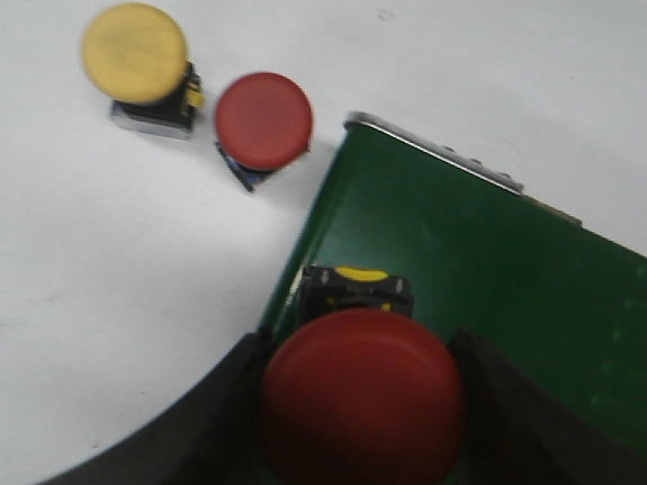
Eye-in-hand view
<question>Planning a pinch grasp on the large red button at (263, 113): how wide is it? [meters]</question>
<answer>0.037 m</answer>
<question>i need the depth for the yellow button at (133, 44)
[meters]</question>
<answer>0.207 m</answer>
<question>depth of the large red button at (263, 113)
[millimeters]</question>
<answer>213 mm</answer>
